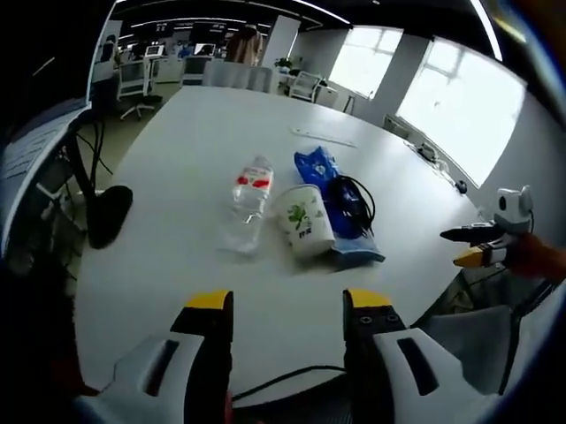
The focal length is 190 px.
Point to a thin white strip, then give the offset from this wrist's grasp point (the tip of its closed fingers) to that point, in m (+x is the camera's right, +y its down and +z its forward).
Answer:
(323, 138), offset (0.120, -0.297, 0.473)

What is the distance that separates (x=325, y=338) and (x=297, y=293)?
6.5 cm

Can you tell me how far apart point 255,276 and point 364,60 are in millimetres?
4381

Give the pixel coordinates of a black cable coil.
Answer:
(353, 206)

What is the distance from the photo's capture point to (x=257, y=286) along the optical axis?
0.653 ft

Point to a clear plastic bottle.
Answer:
(250, 199)

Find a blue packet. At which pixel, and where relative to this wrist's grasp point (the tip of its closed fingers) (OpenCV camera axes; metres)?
(330, 173), offset (0.083, -0.121, 0.225)

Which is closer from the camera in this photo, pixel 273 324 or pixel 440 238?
pixel 273 324

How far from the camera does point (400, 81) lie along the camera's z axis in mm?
2120

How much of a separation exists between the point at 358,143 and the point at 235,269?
27.71 inches

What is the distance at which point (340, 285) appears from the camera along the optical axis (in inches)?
9.05

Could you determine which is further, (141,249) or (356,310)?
(141,249)

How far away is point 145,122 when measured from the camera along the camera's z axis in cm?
172.4

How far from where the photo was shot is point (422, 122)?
2012 millimetres

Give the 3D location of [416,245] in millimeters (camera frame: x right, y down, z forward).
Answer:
(294, 80, 350)

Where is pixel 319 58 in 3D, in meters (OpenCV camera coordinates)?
(0.855, -4.191, 3.848)

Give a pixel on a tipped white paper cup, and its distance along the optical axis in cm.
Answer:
(303,220), 22.3 cm

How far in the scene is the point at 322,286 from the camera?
22.3 centimetres

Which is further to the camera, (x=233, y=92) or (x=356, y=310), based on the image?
(x=233, y=92)

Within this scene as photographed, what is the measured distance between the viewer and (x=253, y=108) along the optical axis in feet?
2.095

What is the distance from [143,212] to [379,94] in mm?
3633

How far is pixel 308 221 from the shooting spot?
0.221m
